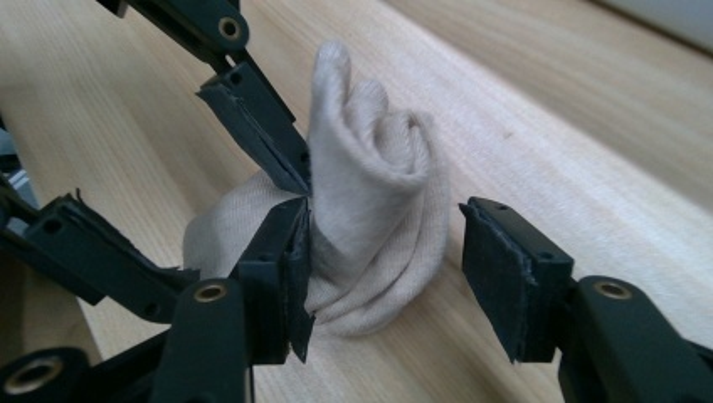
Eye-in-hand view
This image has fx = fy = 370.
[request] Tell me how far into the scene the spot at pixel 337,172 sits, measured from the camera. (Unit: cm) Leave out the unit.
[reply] 7
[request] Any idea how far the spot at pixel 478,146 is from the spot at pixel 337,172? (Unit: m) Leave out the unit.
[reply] 0.07
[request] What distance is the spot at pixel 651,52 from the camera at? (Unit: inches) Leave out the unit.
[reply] 5
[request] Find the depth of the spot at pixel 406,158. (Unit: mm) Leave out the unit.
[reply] 74
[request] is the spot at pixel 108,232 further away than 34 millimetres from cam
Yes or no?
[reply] Yes
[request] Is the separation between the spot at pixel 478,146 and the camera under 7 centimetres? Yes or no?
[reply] No
